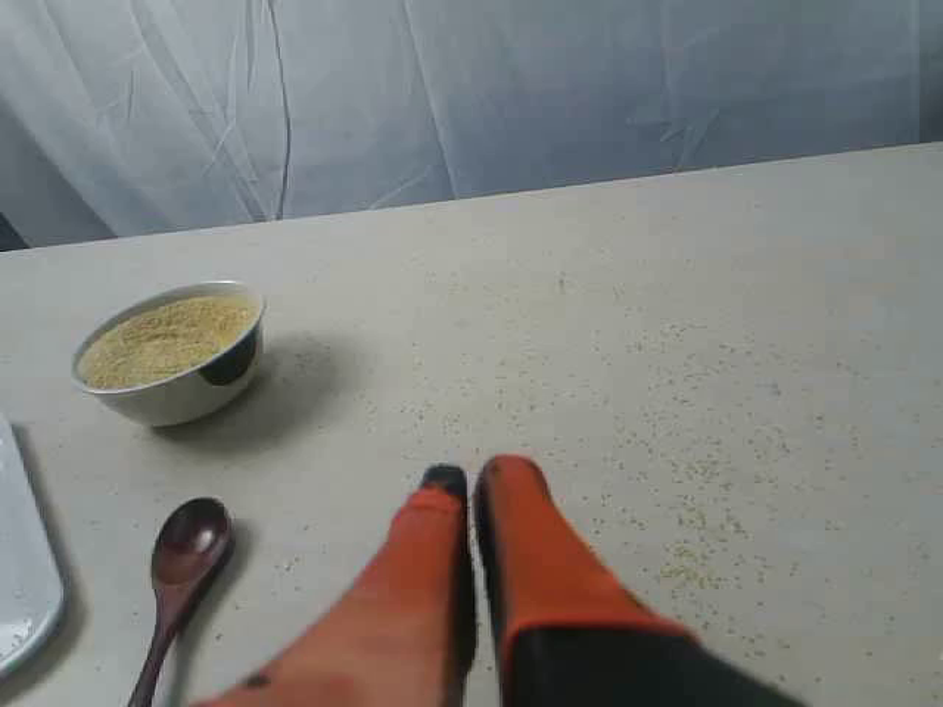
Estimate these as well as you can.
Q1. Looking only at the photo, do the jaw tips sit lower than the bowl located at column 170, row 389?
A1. Yes

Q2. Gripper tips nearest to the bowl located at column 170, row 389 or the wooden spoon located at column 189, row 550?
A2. The wooden spoon

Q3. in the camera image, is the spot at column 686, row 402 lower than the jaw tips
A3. No

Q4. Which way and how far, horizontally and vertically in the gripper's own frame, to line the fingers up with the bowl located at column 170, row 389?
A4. Left 17.3 cm, then down 11.2 cm

